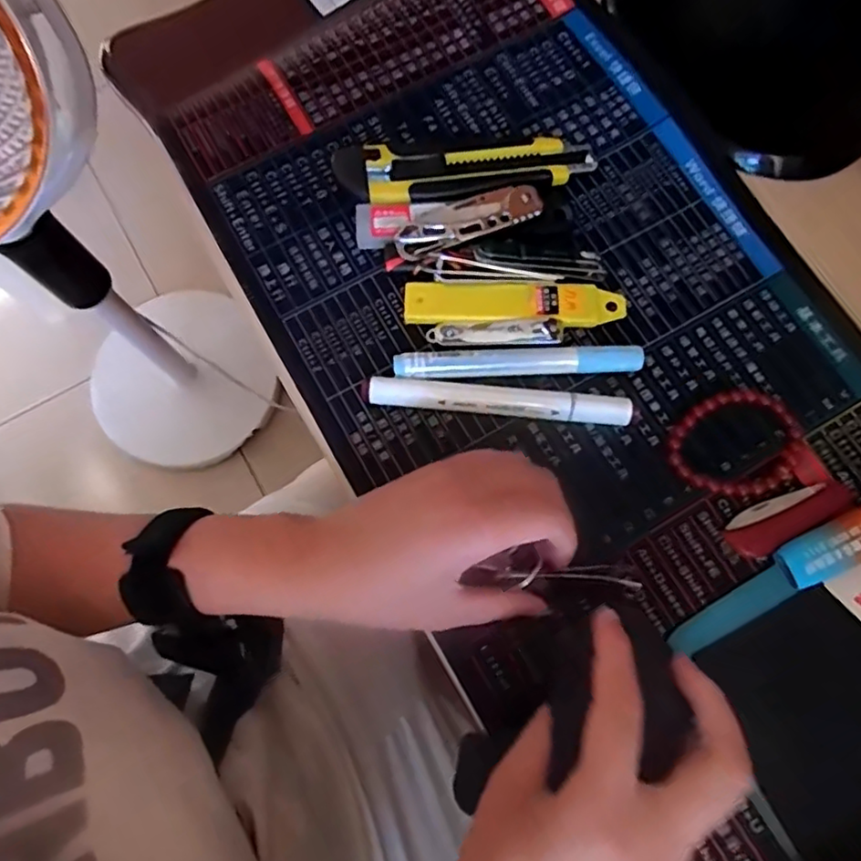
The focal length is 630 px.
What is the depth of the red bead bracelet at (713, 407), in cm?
34.4
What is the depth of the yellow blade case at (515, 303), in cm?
36.2
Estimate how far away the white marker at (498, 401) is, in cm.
34.8
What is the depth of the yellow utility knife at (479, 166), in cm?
38.2
